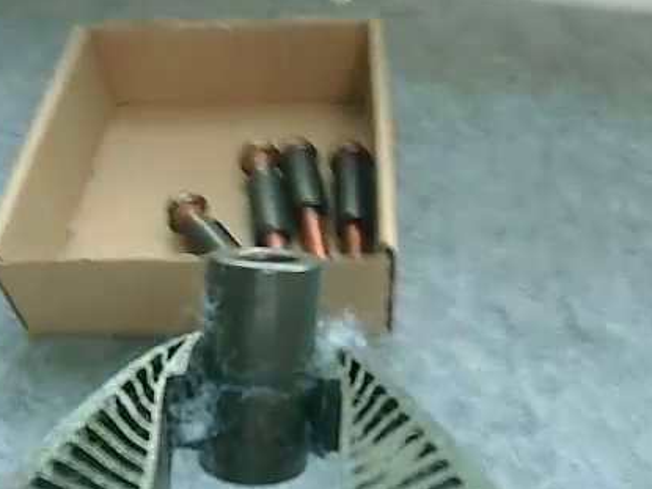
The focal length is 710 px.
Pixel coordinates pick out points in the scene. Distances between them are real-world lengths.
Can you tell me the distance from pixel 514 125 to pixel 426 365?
0.503ft

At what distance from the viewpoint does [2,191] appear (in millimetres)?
349

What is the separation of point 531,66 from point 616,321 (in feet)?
0.56

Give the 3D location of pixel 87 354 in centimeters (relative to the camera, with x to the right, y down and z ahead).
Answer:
(-9.6, 4.4, 28.2)

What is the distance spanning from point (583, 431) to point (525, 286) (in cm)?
6.5

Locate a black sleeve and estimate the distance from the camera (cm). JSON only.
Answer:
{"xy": [261, 316], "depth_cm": 10.4}

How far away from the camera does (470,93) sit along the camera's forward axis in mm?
385

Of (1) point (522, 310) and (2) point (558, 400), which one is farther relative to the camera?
(1) point (522, 310)

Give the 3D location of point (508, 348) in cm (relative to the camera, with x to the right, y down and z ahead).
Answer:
(7.0, 4.0, 27.9)

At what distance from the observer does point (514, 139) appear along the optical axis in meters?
0.36

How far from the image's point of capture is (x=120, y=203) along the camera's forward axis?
335 mm

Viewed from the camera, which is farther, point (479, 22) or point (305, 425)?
point (479, 22)

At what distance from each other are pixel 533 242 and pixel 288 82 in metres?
0.14

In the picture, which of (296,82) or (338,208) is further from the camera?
(296,82)

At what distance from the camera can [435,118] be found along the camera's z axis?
1.224 ft

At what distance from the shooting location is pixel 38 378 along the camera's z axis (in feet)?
0.91

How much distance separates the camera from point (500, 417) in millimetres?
260

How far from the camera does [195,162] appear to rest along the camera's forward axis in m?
0.35
